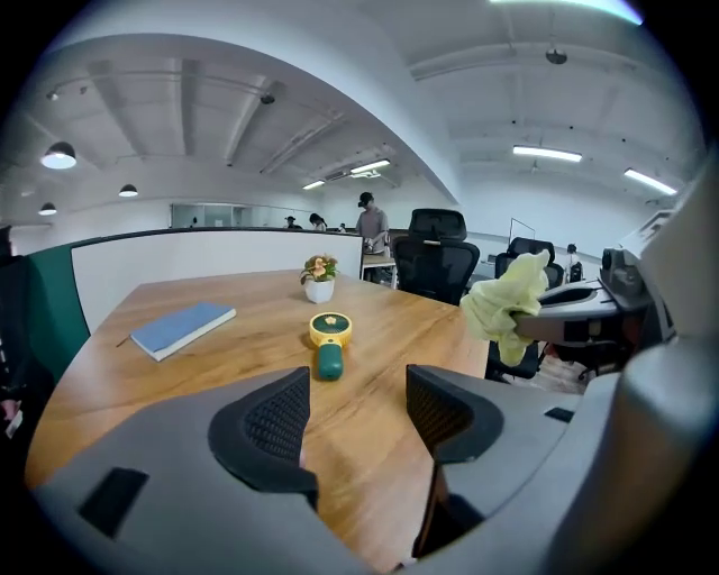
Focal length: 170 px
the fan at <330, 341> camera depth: 27.7 cm.
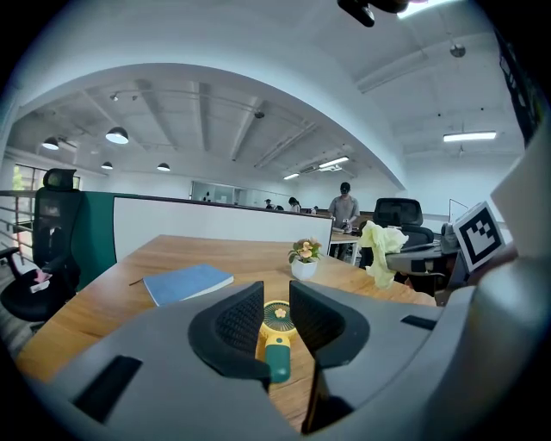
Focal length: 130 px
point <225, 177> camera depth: 498.4 cm.
